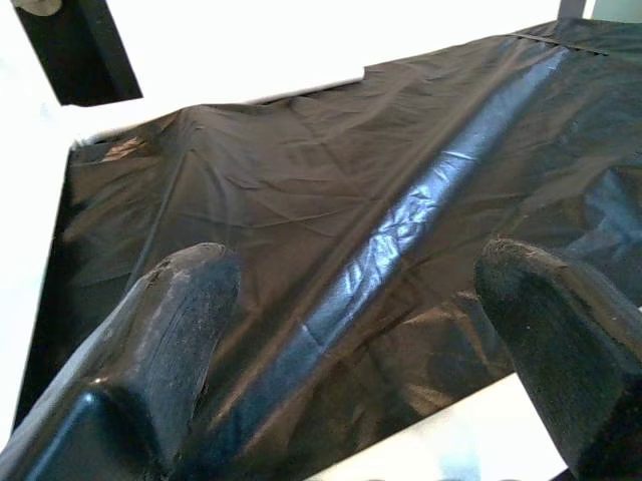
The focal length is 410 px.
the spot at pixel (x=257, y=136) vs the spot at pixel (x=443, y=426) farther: the spot at pixel (x=257, y=136)
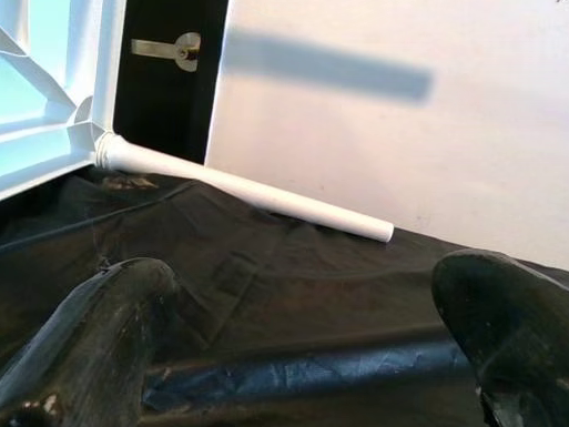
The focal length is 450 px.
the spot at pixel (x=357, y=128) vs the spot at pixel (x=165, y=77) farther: the spot at pixel (x=165, y=77)
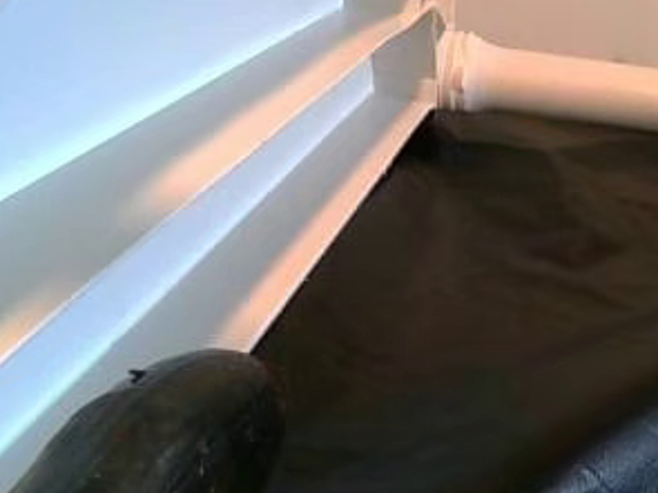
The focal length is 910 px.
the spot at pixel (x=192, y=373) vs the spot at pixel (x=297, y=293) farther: the spot at pixel (x=297, y=293)
